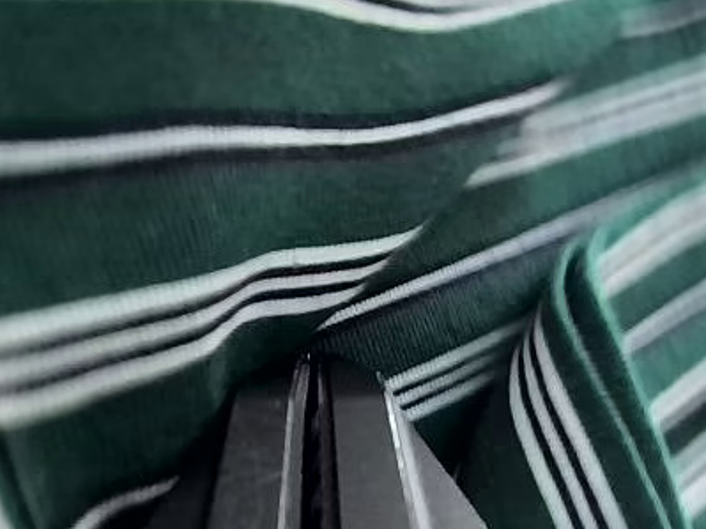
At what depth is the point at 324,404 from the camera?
0.230ft

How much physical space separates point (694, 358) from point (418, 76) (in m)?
0.089

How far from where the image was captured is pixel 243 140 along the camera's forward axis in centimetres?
7.2

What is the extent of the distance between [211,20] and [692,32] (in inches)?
4.15

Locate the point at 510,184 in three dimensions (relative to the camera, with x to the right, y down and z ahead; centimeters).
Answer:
(2.9, -1.4, 10.4)

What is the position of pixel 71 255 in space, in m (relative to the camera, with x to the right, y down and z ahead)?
(-0.035, -0.001, 0.066)

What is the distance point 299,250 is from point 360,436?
0.099 ft

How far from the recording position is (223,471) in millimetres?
59

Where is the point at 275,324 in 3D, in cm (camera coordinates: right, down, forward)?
(-1.2, 0.9, 8.0)

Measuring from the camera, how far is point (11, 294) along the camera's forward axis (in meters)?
0.068

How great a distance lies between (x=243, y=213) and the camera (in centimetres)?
7.3

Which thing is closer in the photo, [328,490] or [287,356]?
[328,490]

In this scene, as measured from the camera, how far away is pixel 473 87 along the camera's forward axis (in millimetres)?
95

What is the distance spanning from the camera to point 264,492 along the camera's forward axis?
2.25 inches

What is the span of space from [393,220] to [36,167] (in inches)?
2.07

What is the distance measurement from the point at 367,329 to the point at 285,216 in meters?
0.026

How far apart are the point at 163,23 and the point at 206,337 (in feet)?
0.125

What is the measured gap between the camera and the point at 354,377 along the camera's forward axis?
0.074 m

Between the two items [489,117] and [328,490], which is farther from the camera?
[489,117]

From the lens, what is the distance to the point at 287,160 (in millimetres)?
76

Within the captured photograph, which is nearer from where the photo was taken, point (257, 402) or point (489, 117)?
point (257, 402)
